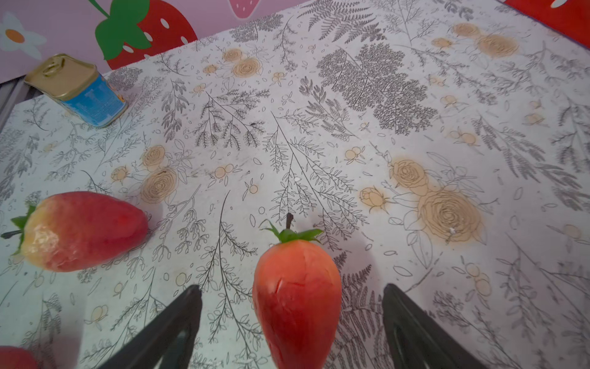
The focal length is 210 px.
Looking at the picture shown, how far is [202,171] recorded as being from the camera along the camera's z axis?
0.215 m

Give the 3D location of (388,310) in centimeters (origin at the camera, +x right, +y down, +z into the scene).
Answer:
(4.2, 5.3, 8.9)

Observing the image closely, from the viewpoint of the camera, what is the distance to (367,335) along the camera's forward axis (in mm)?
134

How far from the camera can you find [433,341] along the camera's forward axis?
0.063 metres

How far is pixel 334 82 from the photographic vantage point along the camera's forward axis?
0.816ft

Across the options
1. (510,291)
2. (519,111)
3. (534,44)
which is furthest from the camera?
(534,44)

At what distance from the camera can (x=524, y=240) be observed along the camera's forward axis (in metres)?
0.147

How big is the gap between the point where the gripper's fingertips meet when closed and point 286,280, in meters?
0.008

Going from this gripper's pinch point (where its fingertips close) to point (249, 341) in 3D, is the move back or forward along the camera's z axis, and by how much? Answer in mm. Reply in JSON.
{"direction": "forward", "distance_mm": 47}

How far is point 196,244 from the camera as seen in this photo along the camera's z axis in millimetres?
179

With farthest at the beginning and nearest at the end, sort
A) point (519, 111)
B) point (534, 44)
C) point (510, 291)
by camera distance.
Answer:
point (534, 44) → point (519, 111) → point (510, 291)

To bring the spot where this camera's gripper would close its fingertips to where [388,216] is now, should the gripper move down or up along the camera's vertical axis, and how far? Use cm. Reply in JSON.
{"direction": "up", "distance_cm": 2.2}

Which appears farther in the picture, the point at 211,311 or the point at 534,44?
the point at 534,44

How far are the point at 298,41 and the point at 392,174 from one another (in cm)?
22.8

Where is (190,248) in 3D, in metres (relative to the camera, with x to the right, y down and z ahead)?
(-0.087, 0.056, 0.178)

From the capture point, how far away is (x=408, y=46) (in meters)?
0.260

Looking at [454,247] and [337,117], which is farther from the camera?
[337,117]

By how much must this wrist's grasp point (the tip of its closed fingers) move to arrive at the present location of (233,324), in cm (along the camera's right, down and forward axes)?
(-4.0, 4.7, 5.3)

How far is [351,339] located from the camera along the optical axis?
13.4 centimetres

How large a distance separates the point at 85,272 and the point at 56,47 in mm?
383

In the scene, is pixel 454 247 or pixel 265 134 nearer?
pixel 454 247

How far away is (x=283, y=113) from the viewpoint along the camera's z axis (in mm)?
236

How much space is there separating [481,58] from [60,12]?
0.587 meters

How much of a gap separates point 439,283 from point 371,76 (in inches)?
8.17

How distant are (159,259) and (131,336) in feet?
0.167

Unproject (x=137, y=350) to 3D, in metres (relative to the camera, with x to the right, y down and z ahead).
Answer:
(-0.045, 0.047, 0.061)

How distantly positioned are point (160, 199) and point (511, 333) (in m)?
0.284
